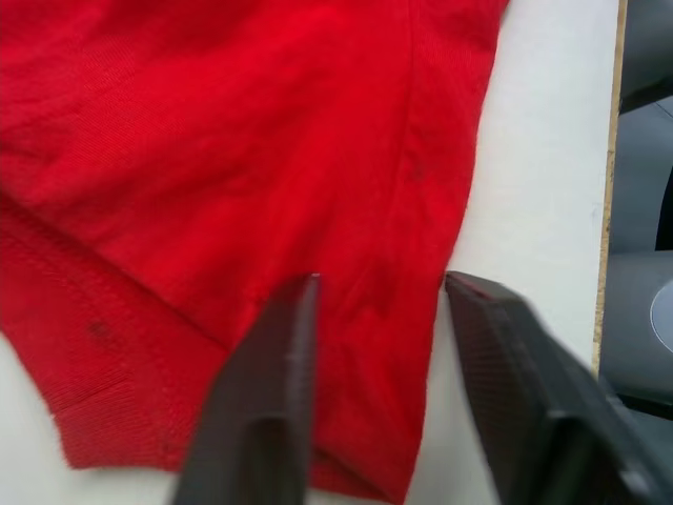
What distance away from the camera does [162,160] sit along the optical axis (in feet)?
0.296

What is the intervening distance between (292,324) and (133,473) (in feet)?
0.169

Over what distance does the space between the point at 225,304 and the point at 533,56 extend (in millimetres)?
130

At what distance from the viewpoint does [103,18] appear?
9.7 cm

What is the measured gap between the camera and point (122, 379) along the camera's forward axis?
83mm

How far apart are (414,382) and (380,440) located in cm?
1.5

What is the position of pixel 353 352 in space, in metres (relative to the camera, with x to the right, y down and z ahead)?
(0.004, 0.023, 0.092)

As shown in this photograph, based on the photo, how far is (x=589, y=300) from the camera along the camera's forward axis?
0.378ft

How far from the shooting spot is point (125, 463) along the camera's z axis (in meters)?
0.080

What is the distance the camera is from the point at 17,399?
90 mm

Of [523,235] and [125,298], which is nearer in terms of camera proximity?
[125,298]

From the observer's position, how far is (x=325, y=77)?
0.353 ft

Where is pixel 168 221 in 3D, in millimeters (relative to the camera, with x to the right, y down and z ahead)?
(-37, -7, 91)

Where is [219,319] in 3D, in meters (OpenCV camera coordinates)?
(-0.025, 0.015, 0.089)

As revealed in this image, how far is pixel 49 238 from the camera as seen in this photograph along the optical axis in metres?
0.086

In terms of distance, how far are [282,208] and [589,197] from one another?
0.308 feet

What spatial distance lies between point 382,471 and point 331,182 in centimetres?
6.6

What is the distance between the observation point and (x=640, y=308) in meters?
0.259

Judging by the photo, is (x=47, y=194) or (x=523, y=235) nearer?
(x=47, y=194)
